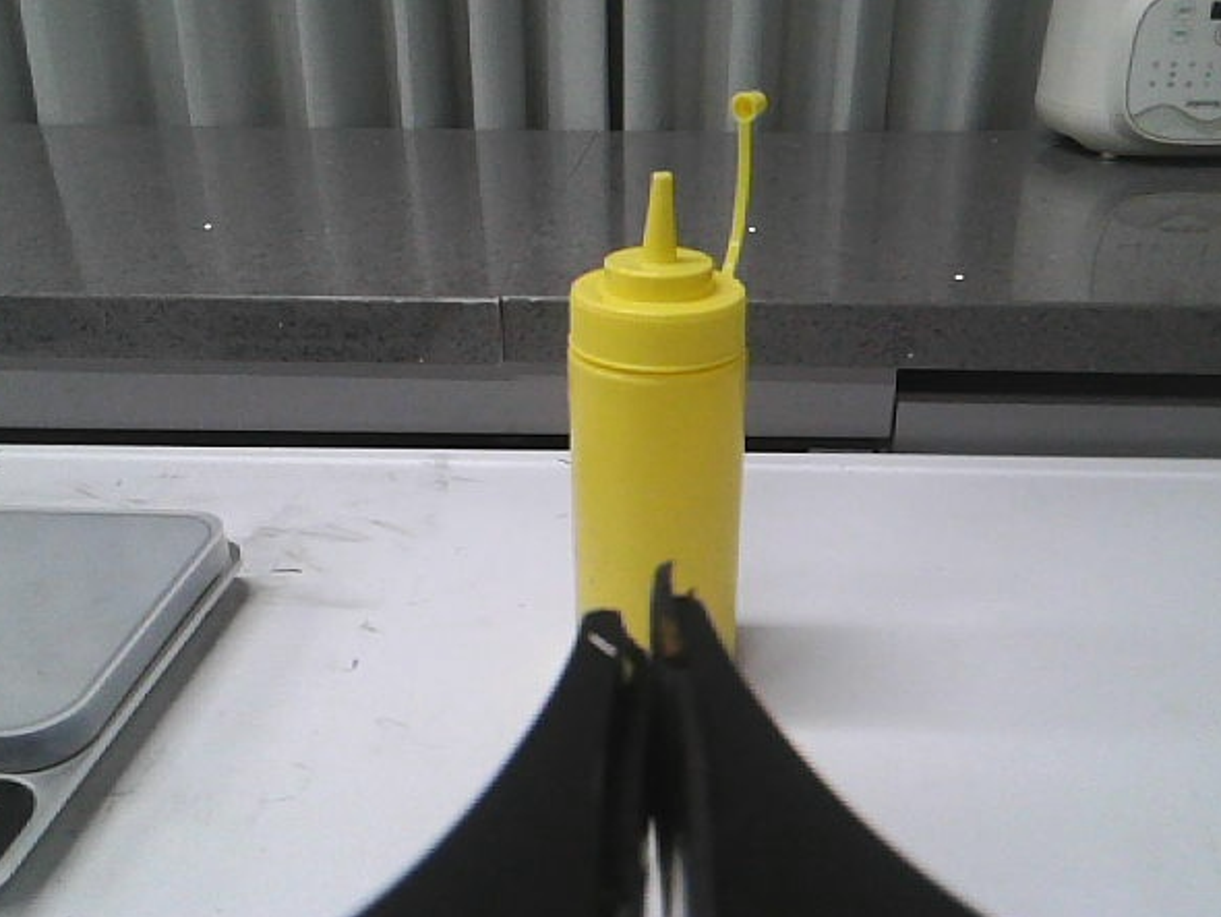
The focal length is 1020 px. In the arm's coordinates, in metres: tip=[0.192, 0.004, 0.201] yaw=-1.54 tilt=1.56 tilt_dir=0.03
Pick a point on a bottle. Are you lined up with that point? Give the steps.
Bottle: at (657, 450)
Going straight down, the gripper lands: below the picture
Error right in the picture ≈ 0.001 m
Error up in the picture ≈ 0.210 m
Picture right, in the arm's axes = (cos(yaw), sin(yaw)) = (cos(-1.54), sin(-1.54)) = (0.031, -1.000)
Picture up, in the arm's axes = (-sin(yaw), cos(yaw)) = (1.000, 0.031)
Move = error right × picture right + error up × picture up = 0.001 × (0.031, -1.000) + 0.210 × (1.000, 0.031) = (0.210, 0.006) m
Goal = tip + move = (0.192, 0.004) + (0.210, 0.006) = (0.402, 0.010) m
Length of the move = √(0.210² + 0.006²) = 0.210 m
Lined up (within 0.02 m)? 0.210 ≥ 0.02, so no
